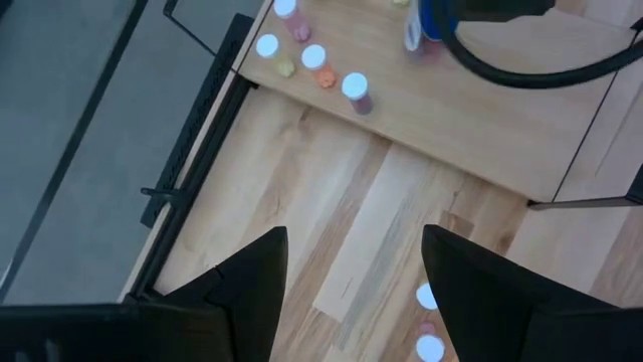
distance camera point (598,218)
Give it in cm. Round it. 35
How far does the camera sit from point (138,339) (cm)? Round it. 4
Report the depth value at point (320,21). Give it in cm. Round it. 42
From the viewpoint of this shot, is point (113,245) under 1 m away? no
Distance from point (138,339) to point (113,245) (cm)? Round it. 184
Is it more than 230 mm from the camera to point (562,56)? yes
